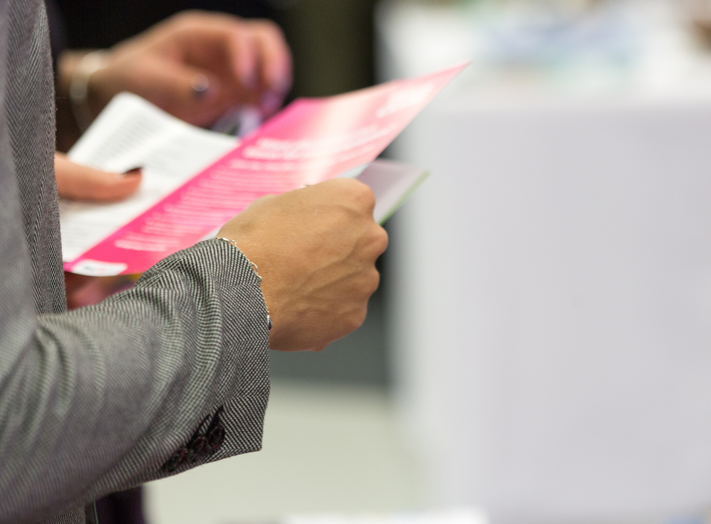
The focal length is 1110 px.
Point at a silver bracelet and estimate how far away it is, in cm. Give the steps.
Pixel: (256, 273)
Edges: (229, 238), (273, 325)
Apparent size = √((273 - 229)² + (325 - 238)²) = 97 px
Physical size ≈ 5.3 cm
Distance = focal length · physical size / apparent size = 1110 · 5.3 / 97 = 60.6 cm
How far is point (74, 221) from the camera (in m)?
0.732
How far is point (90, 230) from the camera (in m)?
0.716
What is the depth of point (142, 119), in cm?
86.1
